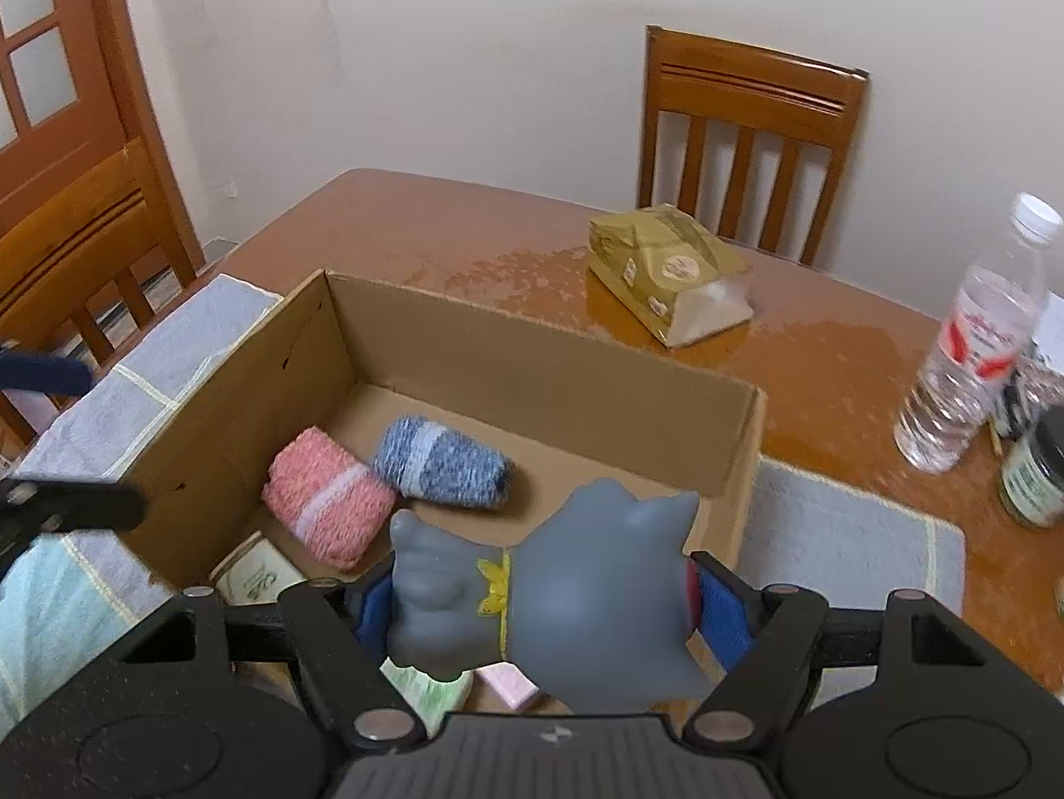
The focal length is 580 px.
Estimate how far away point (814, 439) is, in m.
0.394
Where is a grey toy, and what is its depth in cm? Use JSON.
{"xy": [594, 597], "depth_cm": 10.6}
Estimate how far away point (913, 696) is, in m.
0.056
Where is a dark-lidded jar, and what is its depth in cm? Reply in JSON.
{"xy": [1045, 493], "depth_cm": 30.9}
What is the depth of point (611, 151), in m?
1.043
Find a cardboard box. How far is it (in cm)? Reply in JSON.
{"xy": [345, 357], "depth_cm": 39.7}
